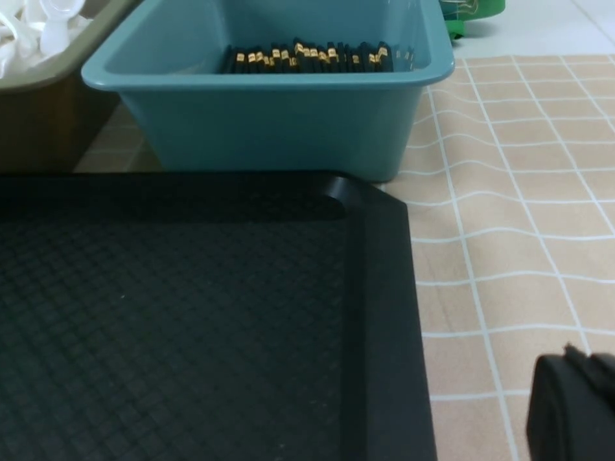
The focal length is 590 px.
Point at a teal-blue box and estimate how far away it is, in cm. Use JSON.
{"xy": [271, 123], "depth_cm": 37.9}
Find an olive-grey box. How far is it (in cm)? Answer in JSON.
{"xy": [12, 123], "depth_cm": 38.3}
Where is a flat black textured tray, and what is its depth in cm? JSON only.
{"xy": [129, 311], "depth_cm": 32.5}
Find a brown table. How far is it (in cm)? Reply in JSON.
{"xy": [582, 227], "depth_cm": 38.0}
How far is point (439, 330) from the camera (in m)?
0.314
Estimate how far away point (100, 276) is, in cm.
34.8
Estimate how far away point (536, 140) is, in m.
0.466
